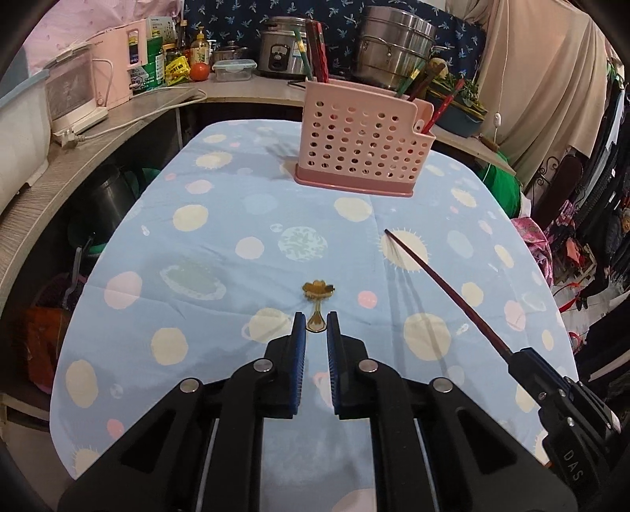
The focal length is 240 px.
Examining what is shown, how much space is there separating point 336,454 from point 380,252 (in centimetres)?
20.8

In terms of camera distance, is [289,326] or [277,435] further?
[289,326]

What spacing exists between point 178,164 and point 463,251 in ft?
1.50

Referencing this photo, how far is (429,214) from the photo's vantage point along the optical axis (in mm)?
330

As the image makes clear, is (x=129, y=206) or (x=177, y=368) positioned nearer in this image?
(x=177, y=368)

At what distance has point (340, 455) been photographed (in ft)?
0.43

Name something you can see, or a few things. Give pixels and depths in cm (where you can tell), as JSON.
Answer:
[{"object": "counter", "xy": [118, 121]}, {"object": "blue cloth", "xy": [220, 244], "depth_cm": 24.0}, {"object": "basket", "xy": [360, 151], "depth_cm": 29.2}, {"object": "chopstick", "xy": [444, 283]}, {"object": "gold spoon", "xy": [318, 293], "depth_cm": 21.9}]

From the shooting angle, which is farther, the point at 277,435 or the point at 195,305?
the point at 195,305

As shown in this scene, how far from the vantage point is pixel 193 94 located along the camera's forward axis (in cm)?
46.7

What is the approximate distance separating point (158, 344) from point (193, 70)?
2.956 ft

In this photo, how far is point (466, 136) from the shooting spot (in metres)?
0.66

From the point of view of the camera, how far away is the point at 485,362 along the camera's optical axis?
189 mm

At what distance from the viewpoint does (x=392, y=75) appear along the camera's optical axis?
61.0cm

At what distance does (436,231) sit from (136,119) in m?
0.54

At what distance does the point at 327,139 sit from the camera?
0.28m

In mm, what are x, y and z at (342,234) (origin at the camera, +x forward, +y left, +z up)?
(275, -31, 24)

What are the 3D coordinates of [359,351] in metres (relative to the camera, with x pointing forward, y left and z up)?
(0.091, -0.018, -0.039)

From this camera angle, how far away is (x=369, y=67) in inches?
24.38
